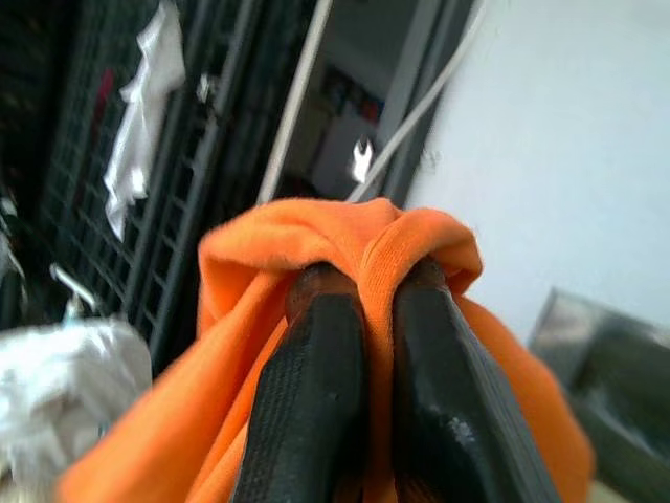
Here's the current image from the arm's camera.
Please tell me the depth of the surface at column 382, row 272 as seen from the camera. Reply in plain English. 7.1 cm.
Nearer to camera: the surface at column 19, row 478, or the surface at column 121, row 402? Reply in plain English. Should be the surface at column 19, row 478.
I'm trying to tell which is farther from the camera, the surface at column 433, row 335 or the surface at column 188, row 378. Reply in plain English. That's the surface at column 188, row 378.
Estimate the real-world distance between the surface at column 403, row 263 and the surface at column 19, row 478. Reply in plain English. Approximately 47.8 cm.
